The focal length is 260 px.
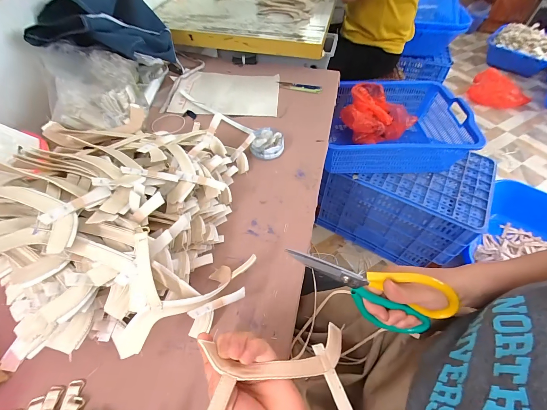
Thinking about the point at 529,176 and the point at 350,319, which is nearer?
the point at 350,319

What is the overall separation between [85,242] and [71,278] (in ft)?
0.125

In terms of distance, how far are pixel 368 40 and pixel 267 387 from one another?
1.118 metres

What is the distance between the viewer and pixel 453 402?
0.738 ft

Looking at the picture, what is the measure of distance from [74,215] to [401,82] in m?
1.156

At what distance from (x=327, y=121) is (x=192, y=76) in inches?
15.30

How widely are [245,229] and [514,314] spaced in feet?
1.102

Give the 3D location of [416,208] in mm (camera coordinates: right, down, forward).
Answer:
(487, 12, 895)

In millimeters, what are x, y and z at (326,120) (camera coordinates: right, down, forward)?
(126, -202, 624)

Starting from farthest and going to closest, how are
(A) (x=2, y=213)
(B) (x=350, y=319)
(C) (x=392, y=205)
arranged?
1. (C) (x=392, y=205)
2. (B) (x=350, y=319)
3. (A) (x=2, y=213)

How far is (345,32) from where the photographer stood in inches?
38.65

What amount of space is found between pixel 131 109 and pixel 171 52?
0.204 m

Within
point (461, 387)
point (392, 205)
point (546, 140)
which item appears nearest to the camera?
point (461, 387)

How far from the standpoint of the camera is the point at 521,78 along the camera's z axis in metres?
1.849

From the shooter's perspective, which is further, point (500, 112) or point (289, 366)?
point (500, 112)

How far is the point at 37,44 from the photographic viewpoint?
0.475 meters

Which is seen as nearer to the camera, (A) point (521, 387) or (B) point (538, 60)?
(A) point (521, 387)

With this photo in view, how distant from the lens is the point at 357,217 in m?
1.104

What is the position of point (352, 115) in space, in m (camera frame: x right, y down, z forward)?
(0.285, -0.322, 0.943)

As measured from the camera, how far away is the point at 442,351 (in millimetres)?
279

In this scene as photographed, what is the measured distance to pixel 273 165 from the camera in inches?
20.72

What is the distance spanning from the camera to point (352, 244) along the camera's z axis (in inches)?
47.19

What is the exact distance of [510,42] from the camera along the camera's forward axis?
199.7 centimetres
